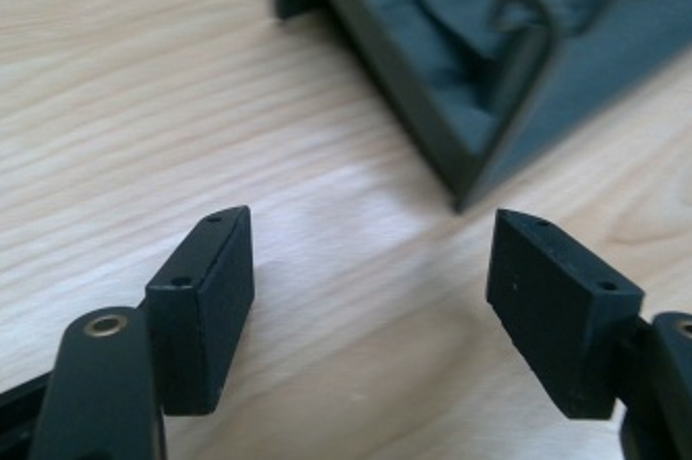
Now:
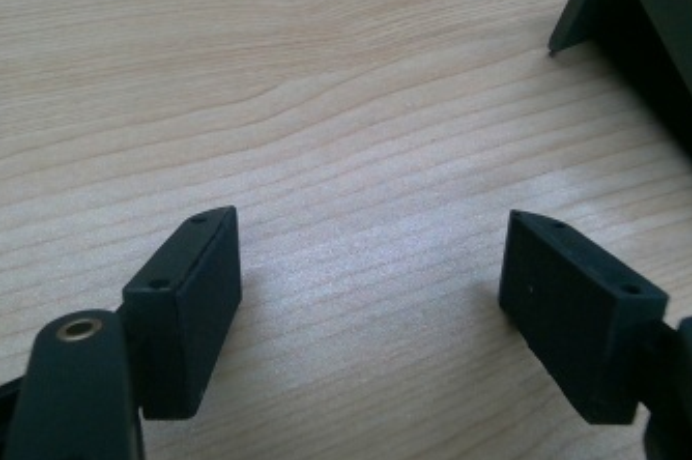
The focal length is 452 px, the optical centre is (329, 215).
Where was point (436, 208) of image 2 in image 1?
[140, 181]
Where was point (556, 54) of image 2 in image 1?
[284, 23]
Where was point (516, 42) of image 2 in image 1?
[246, 14]
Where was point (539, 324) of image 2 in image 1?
on the gripper
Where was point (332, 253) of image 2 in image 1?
[23, 239]
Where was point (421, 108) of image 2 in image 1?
[139, 85]
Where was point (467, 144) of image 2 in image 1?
[181, 115]
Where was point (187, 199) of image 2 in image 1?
out of view
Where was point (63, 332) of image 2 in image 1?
on the gripper
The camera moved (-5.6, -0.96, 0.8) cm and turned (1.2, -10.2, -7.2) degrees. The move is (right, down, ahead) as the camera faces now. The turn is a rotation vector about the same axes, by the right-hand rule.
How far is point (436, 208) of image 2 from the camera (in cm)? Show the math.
Same point in image 1: (140, 181)
Lens distortion: small
Corrected for the turn = (140, 181) rotated by (-1.2, 10.2, 7.2) degrees = (234, 175)
Disparity in x = 234 − 436 = -202 px
Pixels from centre = 234 − 329 = -95 px
Depth = (focal length × move right − pixels from centre × move ahead) / disparity = (452 × (-5.6) − (-95) × 0.8) / (-202) = (-2531.2 − (-76)) / (-202) = -2455.2 / (-202) = 12.2 cm
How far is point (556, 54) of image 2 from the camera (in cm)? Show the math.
Same point in image 1: (284, 23)
Lens distortion: small
Corrected for the turn = (284, 23) rotated by (-1.2, 10.2, 7.2) degrees = (388, 35)
Disparity in x = 388 − 556 = -168 px
Pixels from centre = 388 − 329 = 59 px
Depth = (focal length × move right − pixels from centre × move ahead) / disparity = (452 × (-5.6) − 59 × 0.8) / (-168) = (-2531.2 − 47.2) / (-168) = -2578.4 / (-168) = 15.3 cm
